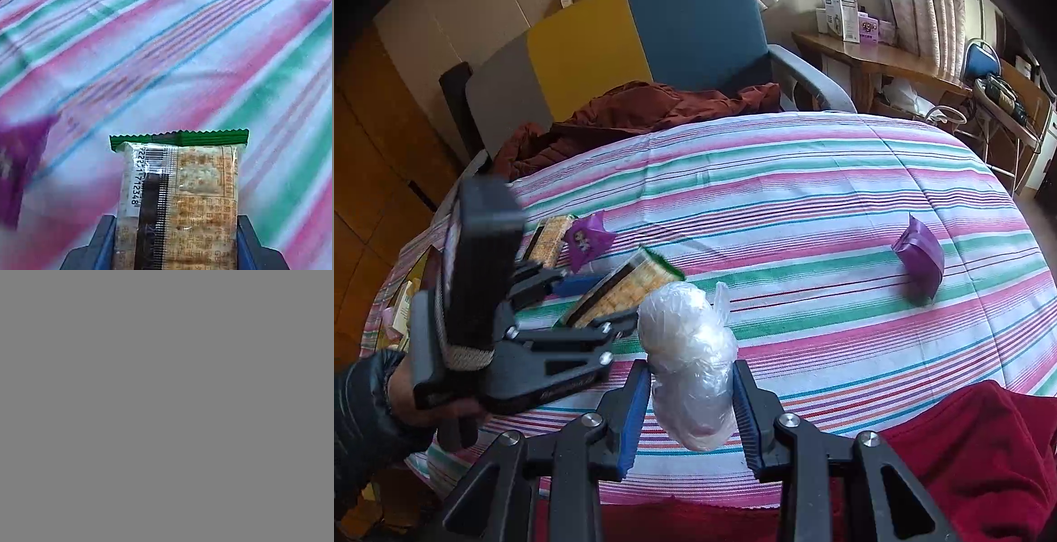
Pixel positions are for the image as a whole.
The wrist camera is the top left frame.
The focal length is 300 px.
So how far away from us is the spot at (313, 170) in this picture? 14.0 cm.
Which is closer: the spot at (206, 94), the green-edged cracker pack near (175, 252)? The green-edged cracker pack near (175, 252).
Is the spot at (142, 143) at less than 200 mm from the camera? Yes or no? Yes.
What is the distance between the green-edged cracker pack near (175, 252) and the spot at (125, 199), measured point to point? 2.8 cm.
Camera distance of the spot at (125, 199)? 11.0 cm.
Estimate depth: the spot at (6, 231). 12.3 cm.
